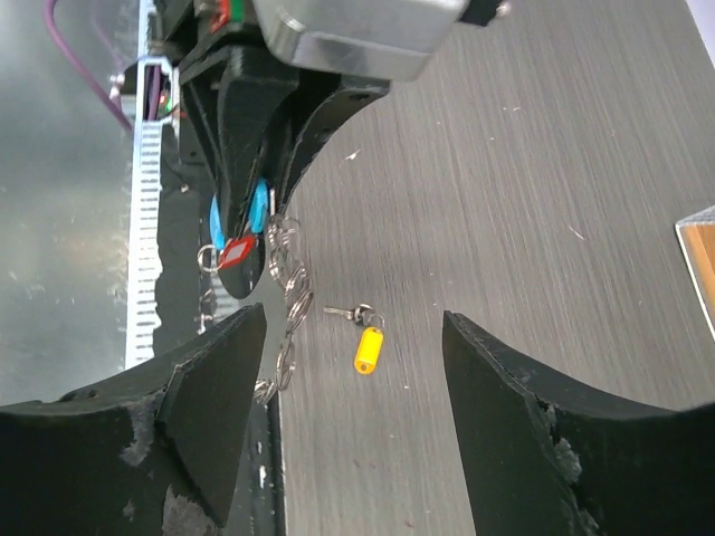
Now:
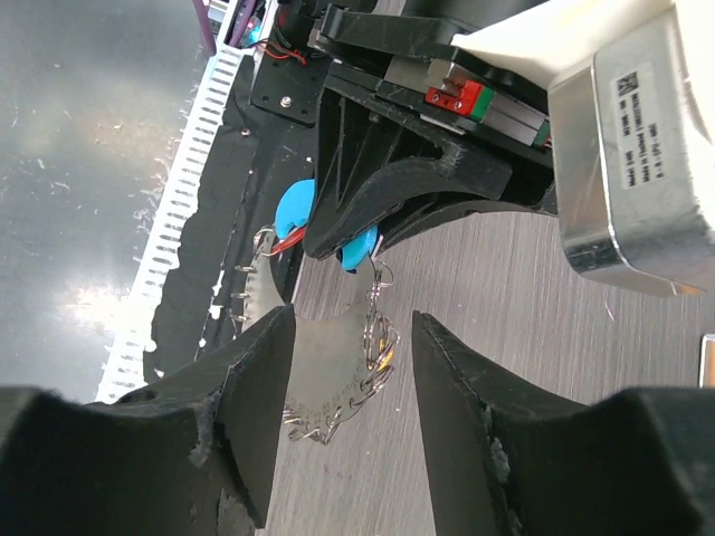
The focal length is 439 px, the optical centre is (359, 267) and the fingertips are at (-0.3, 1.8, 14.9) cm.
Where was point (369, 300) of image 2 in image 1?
[274, 249]
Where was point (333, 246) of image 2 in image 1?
[239, 217]
